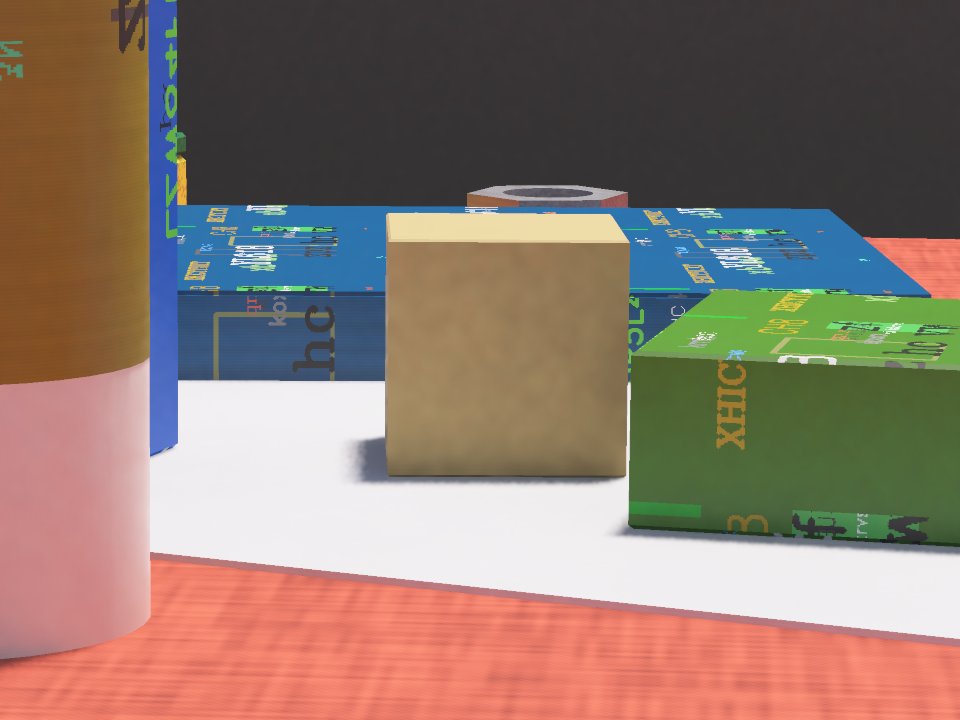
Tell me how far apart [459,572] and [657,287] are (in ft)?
0.689

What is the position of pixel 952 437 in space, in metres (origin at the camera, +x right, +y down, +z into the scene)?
(0.078, 0.013, 0.581)

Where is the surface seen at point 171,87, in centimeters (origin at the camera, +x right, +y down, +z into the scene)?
(-5.8, -5.1, 65.7)

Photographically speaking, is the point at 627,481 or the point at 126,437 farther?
the point at 627,481

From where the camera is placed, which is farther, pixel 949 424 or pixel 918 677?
pixel 949 424

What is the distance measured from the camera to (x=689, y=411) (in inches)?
23.27

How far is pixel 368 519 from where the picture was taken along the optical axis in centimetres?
60.3

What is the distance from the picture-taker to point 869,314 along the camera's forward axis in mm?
639

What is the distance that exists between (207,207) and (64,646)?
40.7cm

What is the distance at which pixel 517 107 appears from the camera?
1252 millimetres

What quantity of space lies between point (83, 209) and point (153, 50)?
150 millimetres

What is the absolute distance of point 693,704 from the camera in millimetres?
483

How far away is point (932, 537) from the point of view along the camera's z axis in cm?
58.5

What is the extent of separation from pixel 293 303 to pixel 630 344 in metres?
0.073

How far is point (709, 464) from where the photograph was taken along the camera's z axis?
1.941 feet

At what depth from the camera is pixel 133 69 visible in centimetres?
51.2

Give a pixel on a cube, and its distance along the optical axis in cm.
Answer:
(506,345), 63.9 cm

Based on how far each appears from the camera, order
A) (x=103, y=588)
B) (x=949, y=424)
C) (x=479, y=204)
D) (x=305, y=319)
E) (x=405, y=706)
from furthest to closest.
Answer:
(x=479, y=204), (x=305, y=319), (x=949, y=424), (x=103, y=588), (x=405, y=706)
